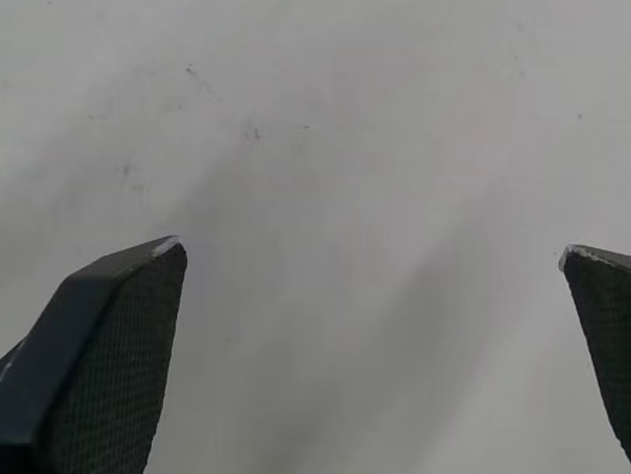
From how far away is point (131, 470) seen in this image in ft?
0.248

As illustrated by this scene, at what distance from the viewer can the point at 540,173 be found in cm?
15.4

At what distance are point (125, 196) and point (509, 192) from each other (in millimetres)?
101

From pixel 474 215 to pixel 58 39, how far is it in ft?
0.385

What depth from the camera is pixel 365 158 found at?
0.481 ft

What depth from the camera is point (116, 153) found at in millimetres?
138

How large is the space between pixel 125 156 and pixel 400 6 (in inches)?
3.41

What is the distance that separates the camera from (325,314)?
0.455 ft

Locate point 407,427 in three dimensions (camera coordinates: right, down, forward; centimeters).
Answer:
(2.3, 4.7, 13.6)

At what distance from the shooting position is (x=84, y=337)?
0.065 meters

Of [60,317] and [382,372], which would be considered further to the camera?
[382,372]

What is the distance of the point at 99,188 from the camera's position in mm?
136

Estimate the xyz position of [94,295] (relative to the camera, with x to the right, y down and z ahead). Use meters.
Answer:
(-0.028, 0.007, 0.071)

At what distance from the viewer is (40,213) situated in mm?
133

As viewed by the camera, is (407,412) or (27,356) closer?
(27,356)

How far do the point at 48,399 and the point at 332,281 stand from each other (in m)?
0.089

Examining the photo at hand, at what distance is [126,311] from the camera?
7.4cm

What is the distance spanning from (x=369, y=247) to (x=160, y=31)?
7.8 cm

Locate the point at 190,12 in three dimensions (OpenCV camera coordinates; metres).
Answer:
(-0.033, -0.060, 0.146)

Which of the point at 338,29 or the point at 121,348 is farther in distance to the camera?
the point at 338,29

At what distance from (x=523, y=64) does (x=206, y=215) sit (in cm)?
10.1
